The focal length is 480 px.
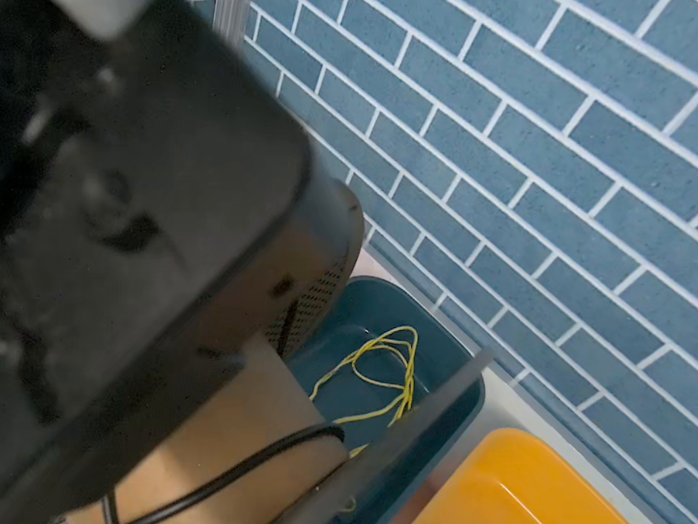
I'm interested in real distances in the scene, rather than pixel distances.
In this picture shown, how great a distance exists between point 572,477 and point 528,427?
108 millimetres

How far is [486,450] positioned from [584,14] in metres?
0.352

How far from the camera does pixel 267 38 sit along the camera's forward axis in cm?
67.5

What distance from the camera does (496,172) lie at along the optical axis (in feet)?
1.782

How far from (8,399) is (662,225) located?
20.58 inches

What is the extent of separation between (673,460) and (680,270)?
0.190m

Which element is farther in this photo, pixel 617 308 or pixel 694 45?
pixel 617 308

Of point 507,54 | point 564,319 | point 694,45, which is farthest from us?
point 564,319

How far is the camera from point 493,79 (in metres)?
0.517

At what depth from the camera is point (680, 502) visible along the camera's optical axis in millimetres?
530

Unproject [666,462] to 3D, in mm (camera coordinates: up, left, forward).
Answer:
(-193, -318, 527)

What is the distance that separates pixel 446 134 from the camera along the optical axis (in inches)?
22.18

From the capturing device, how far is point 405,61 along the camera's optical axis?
567mm

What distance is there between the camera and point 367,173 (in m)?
0.643

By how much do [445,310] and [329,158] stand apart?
0.243 metres

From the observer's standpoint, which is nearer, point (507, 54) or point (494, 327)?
point (507, 54)

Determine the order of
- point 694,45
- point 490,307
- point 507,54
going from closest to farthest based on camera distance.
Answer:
1. point 694,45
2. point 507,54
3. point 490,307

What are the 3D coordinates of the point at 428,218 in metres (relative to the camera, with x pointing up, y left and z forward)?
(0.045, -0.090, 0.611)

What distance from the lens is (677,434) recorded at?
51.3cm

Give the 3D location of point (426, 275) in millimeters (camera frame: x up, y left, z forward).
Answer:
(-19, -94, 637)

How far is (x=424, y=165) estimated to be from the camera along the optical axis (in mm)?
591

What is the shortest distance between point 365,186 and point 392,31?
0.169m

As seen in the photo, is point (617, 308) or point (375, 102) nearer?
point (617, 308)
